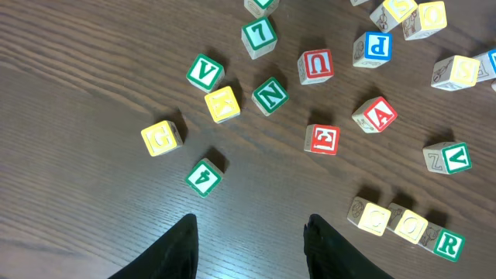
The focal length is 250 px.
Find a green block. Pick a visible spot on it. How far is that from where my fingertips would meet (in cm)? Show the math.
Where the fingertips would meet: at (247, 228), depth ≈ 9.5 cm
Green block: at (448, 248), depth ≈ 27.5 cm
Forward = object depth − fingertip depth = 27.5 − 9.5 = 18.0 cm
Right of the fingertips ≈ 22.0 cm
Down from the fingertips ≈ 8.6 cm
Total distance = √(forward² + right² + down²) = √(18.0² + 22.0² + 8.6²) = 29.7 cm
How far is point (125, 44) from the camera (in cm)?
29.4
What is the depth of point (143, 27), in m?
0.294
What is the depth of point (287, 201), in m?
0.300
